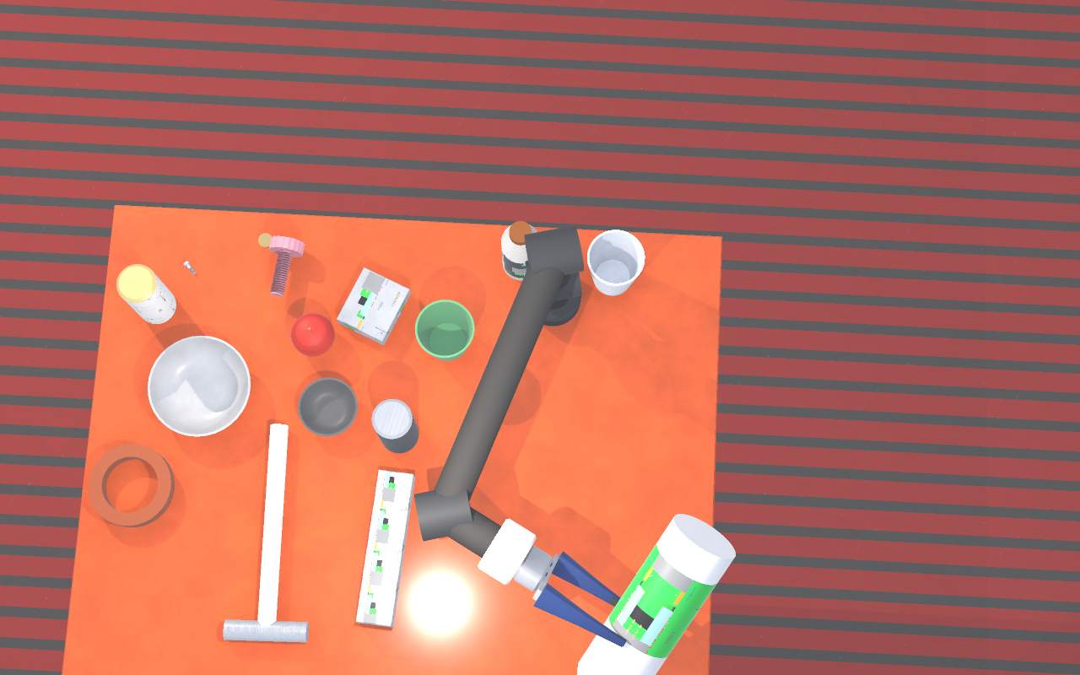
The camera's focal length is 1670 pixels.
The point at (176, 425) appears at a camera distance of 2.28 meters.
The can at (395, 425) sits 2.17 meters from the camera.
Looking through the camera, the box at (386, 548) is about 2.24 meters away.
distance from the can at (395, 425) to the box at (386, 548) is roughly 0.18 meters
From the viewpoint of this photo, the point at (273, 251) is 2.34 meters away.
